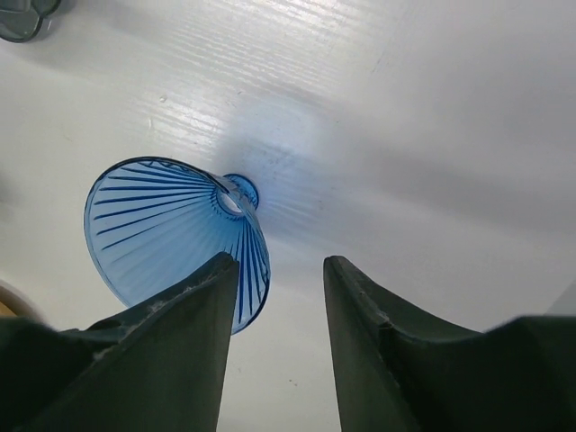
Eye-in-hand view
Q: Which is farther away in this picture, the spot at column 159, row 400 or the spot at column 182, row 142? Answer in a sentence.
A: My answer is the spot at column 182, row 142.
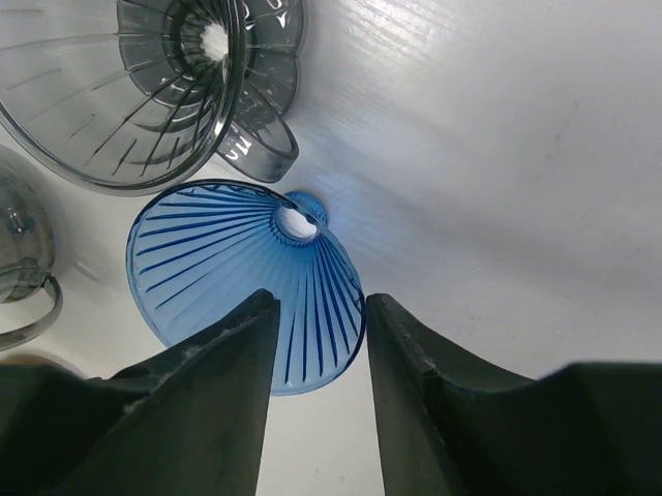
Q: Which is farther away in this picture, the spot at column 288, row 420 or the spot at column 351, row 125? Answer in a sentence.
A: My answer is the spot at column 288, row 420.
